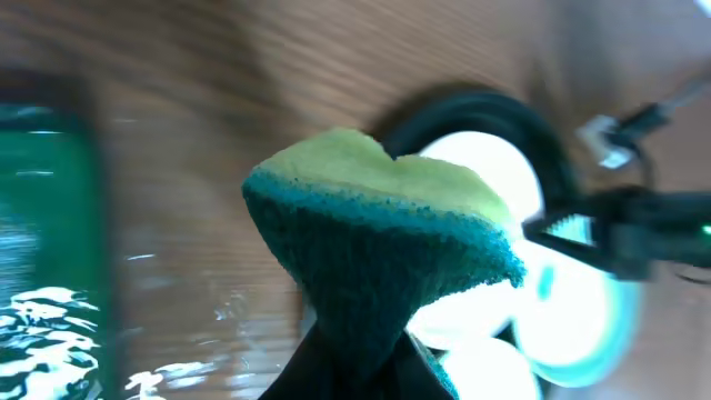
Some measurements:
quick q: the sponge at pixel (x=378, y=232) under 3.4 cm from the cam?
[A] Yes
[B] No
B
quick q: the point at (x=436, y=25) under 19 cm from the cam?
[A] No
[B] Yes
A
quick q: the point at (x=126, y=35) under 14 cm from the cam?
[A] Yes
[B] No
B
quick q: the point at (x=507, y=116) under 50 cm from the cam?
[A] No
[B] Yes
B
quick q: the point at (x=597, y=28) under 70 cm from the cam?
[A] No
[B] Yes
B
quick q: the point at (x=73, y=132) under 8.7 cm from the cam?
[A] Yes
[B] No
B
